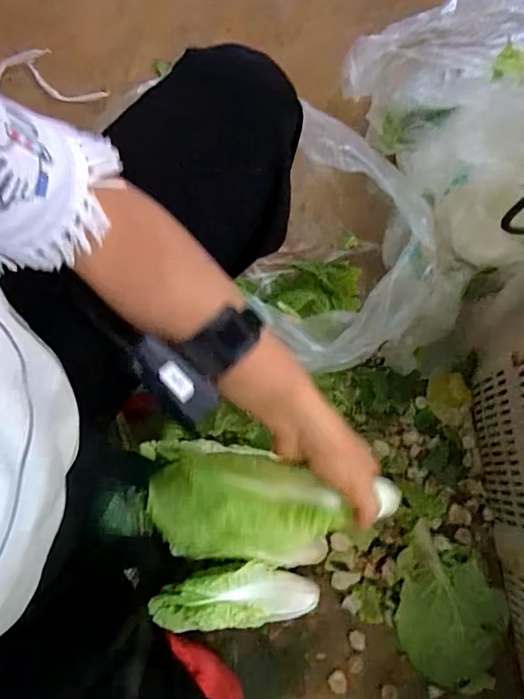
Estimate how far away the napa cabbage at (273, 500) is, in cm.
36.5
